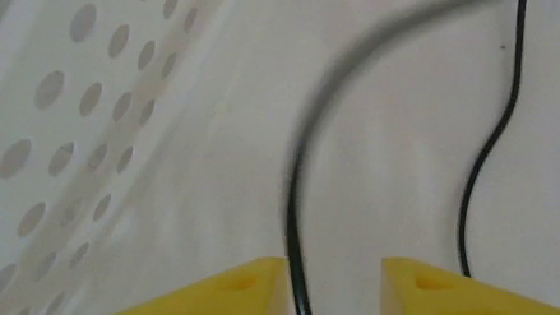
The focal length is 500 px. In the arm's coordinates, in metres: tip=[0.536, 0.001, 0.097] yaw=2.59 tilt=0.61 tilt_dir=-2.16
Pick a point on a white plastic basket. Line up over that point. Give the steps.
White plastic basket: pixel (105, 168)
Going straight down, the gripper lands at: (327, 238)
Gap right in the image ≈ -0.061 m
Gap up in the image ≈ 0.021 m
Image right, in the arm's axes = (cos(yaw), sin(yaw)) = (cos(2.59), sin(2.59)) = (-0.852, 0.524)
Image up, in the arm's axes = (-sin(yaw), cos(yaw)) = (-0.524, -0.852)
Move = gap right × image right + gap up × image up = -0.061 × (-0.852, 0.524) + 0.021 × (-0.524, -0.852) = (0.041, -0.050) m
Goal = tip + move = (0.536, 0.001) + (0.041, -0.050) = (0.577, -0.049) m
Length of the move = √(0.041² + (-0.050)²) = 0.065 m
Already lined up (within 0.02 m)? 0.065 ≥ 0.02, so no
